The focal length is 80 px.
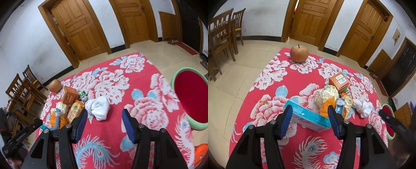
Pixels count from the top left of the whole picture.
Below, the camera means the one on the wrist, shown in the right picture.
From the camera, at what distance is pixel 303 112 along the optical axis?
132 mm

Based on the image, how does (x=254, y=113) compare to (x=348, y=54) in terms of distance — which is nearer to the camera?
(x=254, y=113)

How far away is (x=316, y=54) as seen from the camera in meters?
1.55

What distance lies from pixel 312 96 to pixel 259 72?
3.209 feet

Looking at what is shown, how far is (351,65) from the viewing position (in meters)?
1.75

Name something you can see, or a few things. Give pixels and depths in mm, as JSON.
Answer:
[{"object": "crumpled pale wrapper", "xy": [327, 94], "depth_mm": 170}, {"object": "orange carton", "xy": [339, 81], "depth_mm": 208}, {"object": "teal box", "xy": [310, 117], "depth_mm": 130}, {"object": "desk", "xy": [270, 72], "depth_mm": 227}]

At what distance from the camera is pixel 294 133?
144mm

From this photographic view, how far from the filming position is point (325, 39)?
4.898 feet

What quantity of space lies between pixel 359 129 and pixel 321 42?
184.3 cm

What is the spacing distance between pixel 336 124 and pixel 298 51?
251 mm

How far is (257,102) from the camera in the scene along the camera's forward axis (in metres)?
0.16

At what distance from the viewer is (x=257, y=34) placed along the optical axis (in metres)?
1.28

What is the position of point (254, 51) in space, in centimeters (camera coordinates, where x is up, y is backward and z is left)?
(64.2, -112.1, 104.4)

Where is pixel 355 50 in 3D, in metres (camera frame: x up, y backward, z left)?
(0.996, -1.835, -1.252)

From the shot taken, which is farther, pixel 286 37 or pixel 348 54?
pixel 348 54

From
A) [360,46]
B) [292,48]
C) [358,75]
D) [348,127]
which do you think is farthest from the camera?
[360,46]

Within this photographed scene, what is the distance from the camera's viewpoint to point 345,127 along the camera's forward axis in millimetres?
67

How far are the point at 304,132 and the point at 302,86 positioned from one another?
126 millimetres
